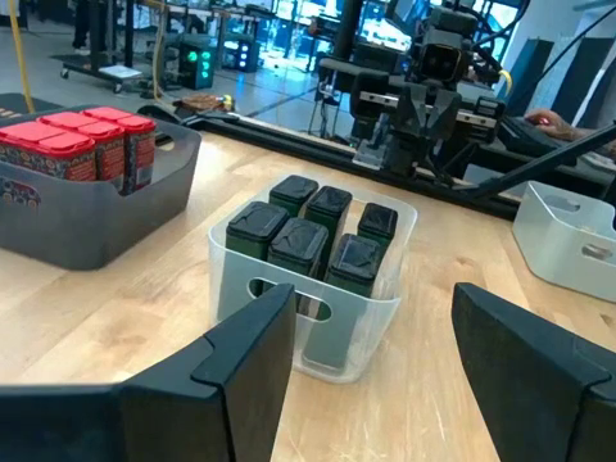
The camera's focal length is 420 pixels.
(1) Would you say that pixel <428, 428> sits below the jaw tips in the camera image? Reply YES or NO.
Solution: YES
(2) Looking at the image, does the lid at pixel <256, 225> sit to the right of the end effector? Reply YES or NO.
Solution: NO
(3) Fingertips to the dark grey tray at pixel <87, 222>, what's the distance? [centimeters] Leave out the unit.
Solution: 28.9
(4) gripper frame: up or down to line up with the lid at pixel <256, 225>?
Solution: down
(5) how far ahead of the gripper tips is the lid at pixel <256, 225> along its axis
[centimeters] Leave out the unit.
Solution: 18.1
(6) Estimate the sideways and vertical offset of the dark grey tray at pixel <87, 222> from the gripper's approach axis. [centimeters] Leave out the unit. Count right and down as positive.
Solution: -19.9, 4.4
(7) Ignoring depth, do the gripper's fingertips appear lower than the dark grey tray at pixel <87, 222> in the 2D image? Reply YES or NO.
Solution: YES
